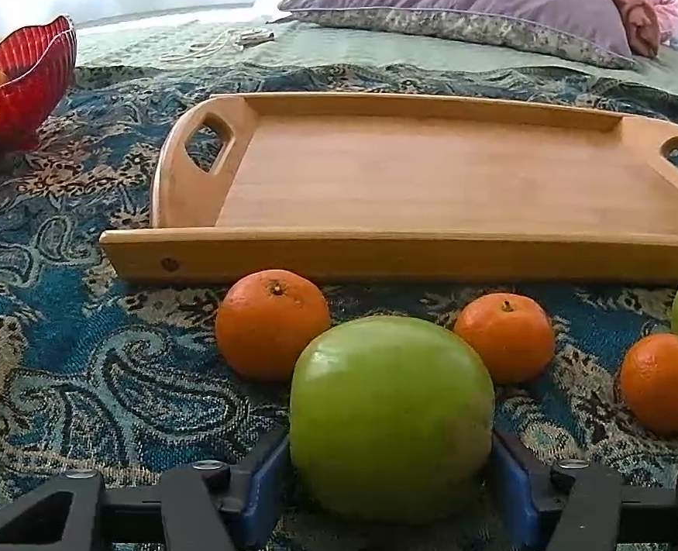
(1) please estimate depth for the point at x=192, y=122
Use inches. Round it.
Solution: 13 inches
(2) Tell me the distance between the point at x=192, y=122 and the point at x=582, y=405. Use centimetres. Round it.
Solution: 27 centimetres
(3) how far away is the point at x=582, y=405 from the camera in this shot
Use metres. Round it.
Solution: 0.18 metres
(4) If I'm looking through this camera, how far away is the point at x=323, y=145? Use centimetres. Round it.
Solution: 39 centimetres
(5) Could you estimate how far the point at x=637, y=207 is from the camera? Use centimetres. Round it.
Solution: 32 centimetres
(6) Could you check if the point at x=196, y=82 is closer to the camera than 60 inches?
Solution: yes
